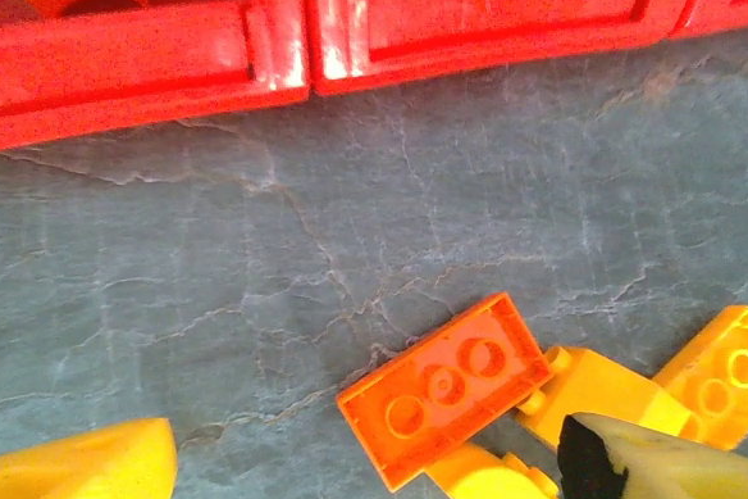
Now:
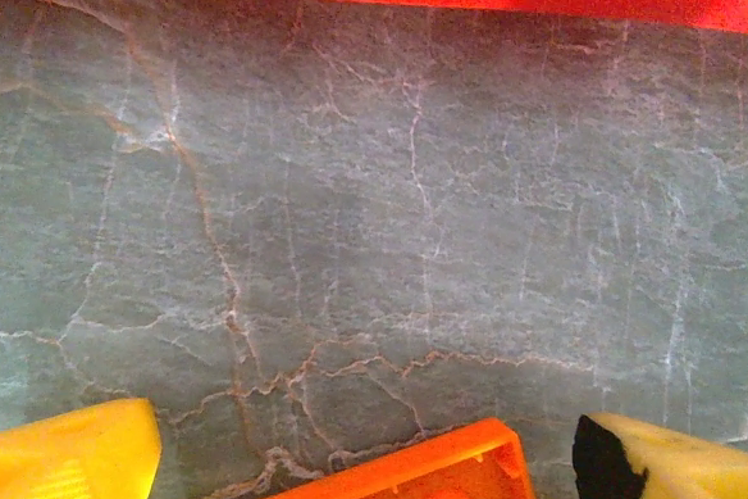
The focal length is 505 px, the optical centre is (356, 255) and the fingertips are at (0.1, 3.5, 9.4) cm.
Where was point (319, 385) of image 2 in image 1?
[389, 301]
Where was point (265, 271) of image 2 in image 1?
[343, 243]
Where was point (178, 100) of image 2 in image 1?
[272, 161]
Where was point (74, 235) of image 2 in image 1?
[234, 248]
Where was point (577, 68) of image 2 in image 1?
[485, 90]
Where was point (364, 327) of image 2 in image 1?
[406, 263]
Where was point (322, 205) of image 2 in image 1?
[365, 200]
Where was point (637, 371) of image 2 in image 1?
[568, 252]
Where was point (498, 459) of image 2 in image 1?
[501, 312]
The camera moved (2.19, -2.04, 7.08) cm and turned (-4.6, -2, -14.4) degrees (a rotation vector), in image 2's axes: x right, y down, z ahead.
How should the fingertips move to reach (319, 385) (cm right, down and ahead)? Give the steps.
Match in image 1: (389, 301)
Lens distortion: small
With the camera's turn undone = (389, 301) rotated by (4.6, 2, 14.4) degrees = (399, 270)
Disparity in y = 270 − 385 = -115 px
Pixels from centre = 270 − 255 = 15 px
Depth = (focal length × move down − pixels from centre × move ahead) / disparity = (505 × (-2.04) − 15 × 7.08) / (-115) = (-1030.2 − 106.2) / (-115) = -1136.4 / (-115) = 9.9 cm
Right of the camera = (x − centre x) × depth / focal length = (319 − 356) × 9.9 / 505 = -0.7 cm
Down from the camera = (y − centre y) × depth / focal length = (385 − 255) × 9.9 / 505 = 2.5 cm
From the fingertips = (right, down, depth) − fingertips = (-0.7, 2.5, 9.9) − (0.1, 3.5, 9.4) = (-0.8, -1.0, 0.5) cm
Between the fingers? maybe
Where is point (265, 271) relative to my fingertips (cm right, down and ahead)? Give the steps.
Match in image 1: (343, 243)
Lens distortion: small
With the camera's turn undone = (343, 243) rotated by (4.6, 2, 14.4) degrees = (369, 202)
Disparity in x = 369 − 265 = 104 px
Pixels from centre = 369 − 356 = 13 px
Depth = (focal length × move right − pixels from centre × move ahead) / disparity = (505 × 2.19 − 13 × 7.08) / 104 = (1105.95 − 92.04) / 104 = 1013.91 / 104 = 9.7 cm
Right of the camera = (x − centre x) × depth / focal length = (265 − 356) × 9.7 / 505 = -1.7 cm
Down from the camera = (y − centre y) × depth / focal length = (271 − 255) × 9.7 / 505 = 0.3 cm
From the fingertips = (right, down, depth) − fingertips = (-1.7, 0.3, 9.7) − (0.1, 3.5, 9.4) = (-1.8, -3.2, 0.3) cm
Between the fingers? no
